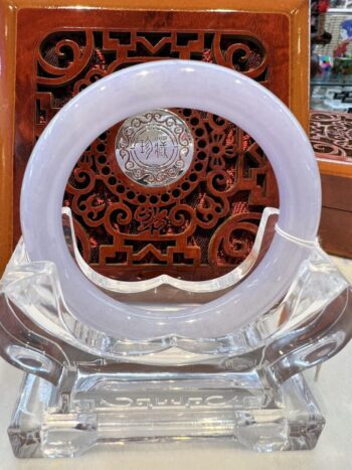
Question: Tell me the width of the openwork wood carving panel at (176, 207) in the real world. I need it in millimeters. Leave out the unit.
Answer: 83

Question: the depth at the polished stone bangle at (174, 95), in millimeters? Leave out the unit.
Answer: 192

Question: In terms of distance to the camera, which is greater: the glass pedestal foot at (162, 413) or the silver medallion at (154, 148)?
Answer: silver medallion

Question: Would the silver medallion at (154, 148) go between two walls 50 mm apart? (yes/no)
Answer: yes

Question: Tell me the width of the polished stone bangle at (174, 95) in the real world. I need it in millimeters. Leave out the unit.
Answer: 75

